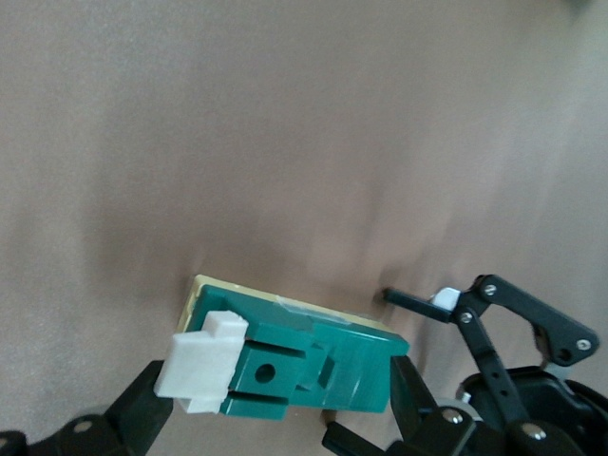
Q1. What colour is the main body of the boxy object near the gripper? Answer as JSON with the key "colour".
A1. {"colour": "green"}

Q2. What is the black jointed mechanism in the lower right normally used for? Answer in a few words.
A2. Gripping and holding objects

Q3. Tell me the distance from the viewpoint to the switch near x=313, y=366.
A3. 7.1 in

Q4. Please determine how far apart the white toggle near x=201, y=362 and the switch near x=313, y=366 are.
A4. 2.4 in

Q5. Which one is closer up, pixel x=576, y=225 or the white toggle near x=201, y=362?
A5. the white toggle near x=201, y=362

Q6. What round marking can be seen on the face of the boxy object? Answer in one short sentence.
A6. There is a small dark circle, like a hole, on its face.

